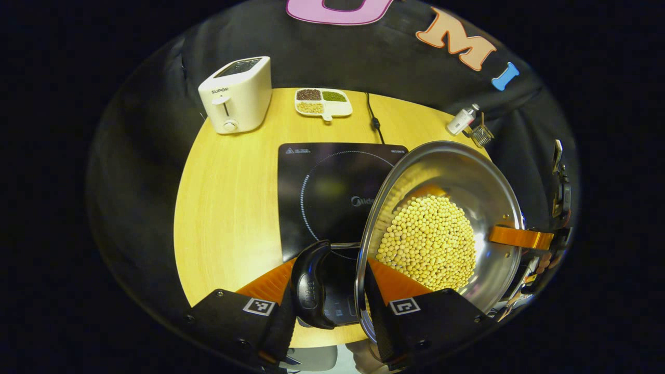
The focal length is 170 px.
(1) Looking at this photo, would you say the point at x=312, y=186 is nearer to the camera than the point at x=292, y=139?
Solution: yes
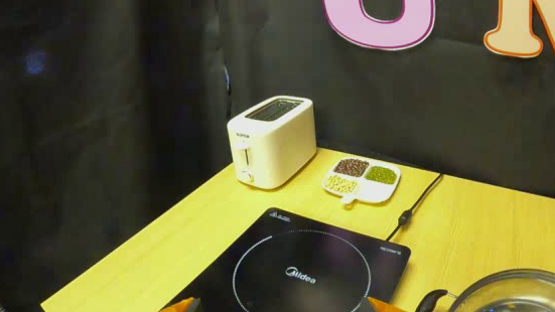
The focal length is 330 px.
(2) Looking at this photo, would you say the point at x=82, y=228 is nearer to the camera than the point at x=224, y=25?
Solution: yes
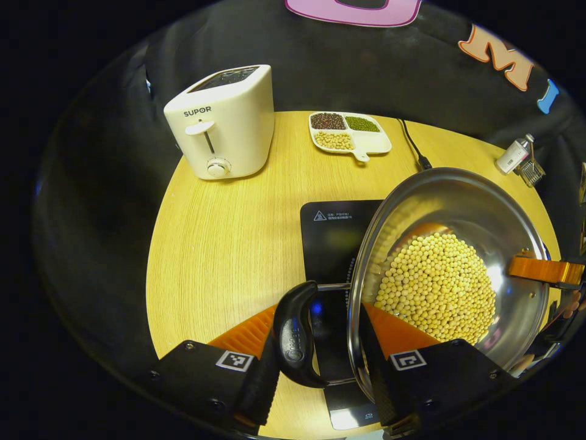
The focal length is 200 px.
(3) Looking at this photo, would you say the point at x=281, y=366 is nearer to the camera than the point at x=402, y=171?
Solution: yes
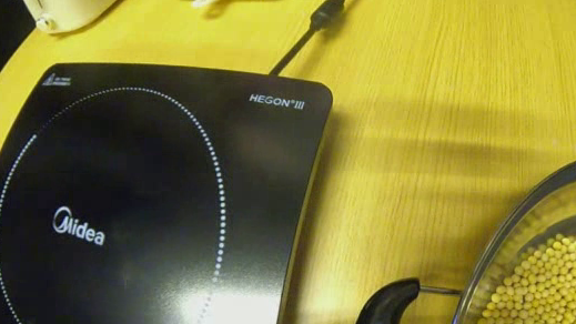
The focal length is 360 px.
(4) Looking at this photo, would you say the point at x=443, y=81 is nearer to the camera than the point at x=387, y=270?
Solution: no
